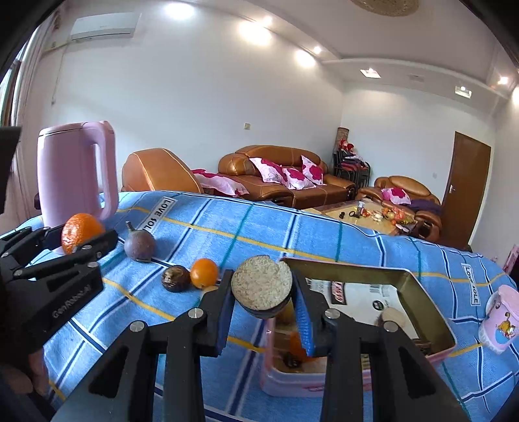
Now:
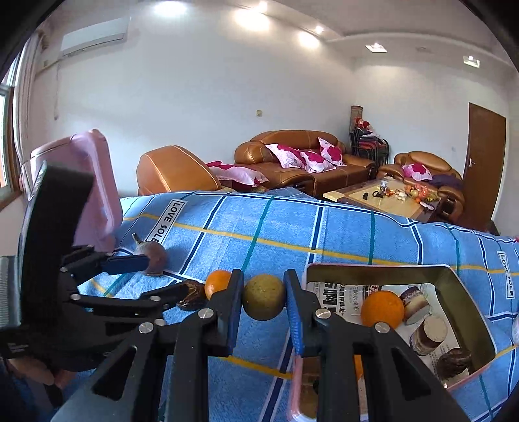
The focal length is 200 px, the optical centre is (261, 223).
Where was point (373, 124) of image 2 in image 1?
[357, 147]
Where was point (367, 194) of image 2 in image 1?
[343, 213]
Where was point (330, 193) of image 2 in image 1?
[307, 210]
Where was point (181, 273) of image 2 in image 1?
[167, 261]
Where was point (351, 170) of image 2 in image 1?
[331, 190]
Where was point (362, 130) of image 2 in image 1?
[346, 152]
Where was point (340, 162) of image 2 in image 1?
[320, 182]
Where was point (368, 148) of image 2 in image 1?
[349, 170]
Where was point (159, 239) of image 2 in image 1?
[149, 230]
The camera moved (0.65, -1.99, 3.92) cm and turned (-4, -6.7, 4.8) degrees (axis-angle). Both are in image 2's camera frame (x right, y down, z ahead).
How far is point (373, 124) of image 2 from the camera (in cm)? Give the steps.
Match in image 1: (357, 147)
Lens distortion: too large to triangulate
Depth ≈ 327.2 cm
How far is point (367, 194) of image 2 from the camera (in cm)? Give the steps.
Match in image 1: (343, 213)
Lens distortion: too large to triangulate
Depth ≈ 140.0 cm
